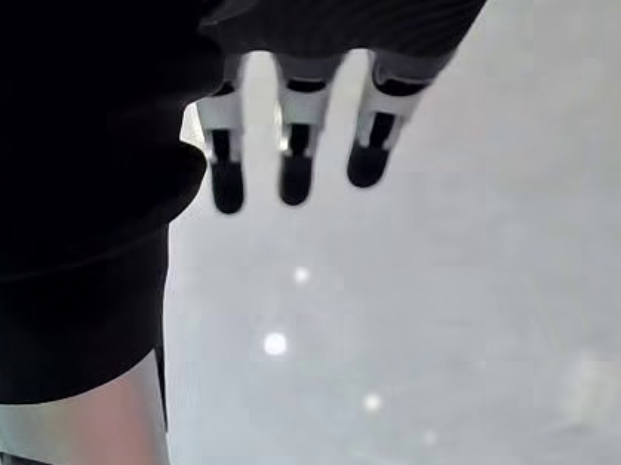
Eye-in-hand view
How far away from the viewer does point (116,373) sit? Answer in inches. Somewhere near 2.5 in.
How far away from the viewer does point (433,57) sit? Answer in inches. Somewhere near 3.5 in.
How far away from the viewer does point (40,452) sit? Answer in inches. Somewhere near 2.5 in.
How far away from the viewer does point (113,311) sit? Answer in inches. Somewhere near 2.3 in.
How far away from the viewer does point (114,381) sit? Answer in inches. Somewhere near 2.5 in.
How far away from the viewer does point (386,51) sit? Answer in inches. Somewhere near 3.3 in.
